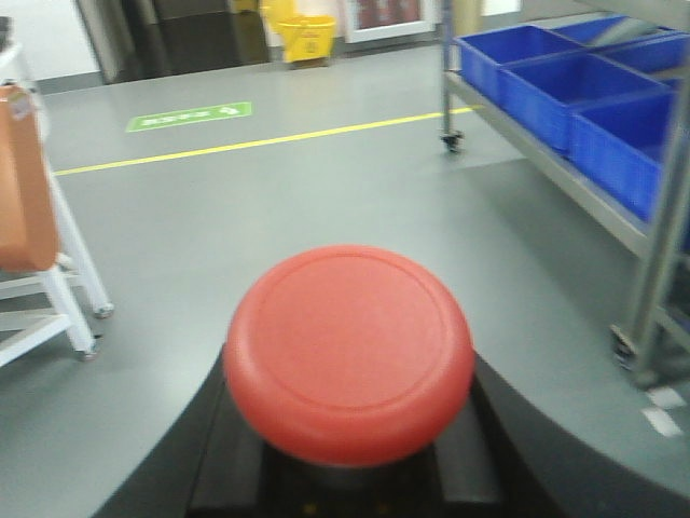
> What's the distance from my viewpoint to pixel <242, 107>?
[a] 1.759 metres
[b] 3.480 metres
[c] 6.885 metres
b
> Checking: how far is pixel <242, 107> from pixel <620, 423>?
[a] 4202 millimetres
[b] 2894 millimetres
b
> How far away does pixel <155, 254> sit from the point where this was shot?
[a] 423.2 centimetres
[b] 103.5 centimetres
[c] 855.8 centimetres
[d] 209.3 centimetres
d
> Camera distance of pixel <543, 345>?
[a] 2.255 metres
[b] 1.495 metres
b
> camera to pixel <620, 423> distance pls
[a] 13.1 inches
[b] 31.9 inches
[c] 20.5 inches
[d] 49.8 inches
d
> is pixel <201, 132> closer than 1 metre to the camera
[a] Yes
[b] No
b
